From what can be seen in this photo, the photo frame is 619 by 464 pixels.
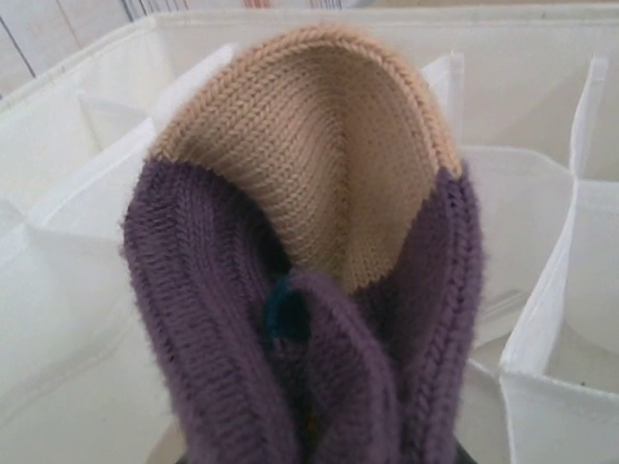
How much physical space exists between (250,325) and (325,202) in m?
0.023

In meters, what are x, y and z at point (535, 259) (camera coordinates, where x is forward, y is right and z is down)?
(0.197, 0.089, 0.011)

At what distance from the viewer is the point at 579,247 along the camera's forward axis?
16.7 centimetres

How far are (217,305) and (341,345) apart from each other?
0.058 feet

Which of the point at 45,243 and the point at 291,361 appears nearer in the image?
the point at 291,361

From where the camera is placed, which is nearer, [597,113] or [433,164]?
[433,164]

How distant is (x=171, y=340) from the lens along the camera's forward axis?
6.4 centimetres

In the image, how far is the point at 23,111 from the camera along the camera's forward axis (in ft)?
0.831

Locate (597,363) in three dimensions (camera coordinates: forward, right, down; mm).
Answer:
(203, 116, 53)

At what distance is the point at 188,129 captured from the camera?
0.230 ft

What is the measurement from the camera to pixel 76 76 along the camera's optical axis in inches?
10.91

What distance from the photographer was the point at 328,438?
0.203 ft

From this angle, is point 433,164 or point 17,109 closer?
point 433,164

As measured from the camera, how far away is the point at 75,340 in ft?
0.732

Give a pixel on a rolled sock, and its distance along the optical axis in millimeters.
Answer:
[306,281], 77 millimeters

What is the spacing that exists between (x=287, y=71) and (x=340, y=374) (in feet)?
0.134

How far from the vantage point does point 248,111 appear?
0.230 ft
